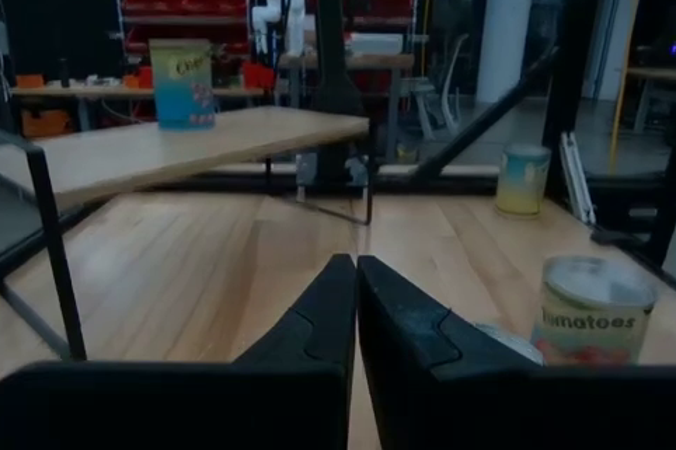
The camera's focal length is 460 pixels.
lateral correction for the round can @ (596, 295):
Right
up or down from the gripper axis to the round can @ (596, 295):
Down
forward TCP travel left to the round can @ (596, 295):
154 mm
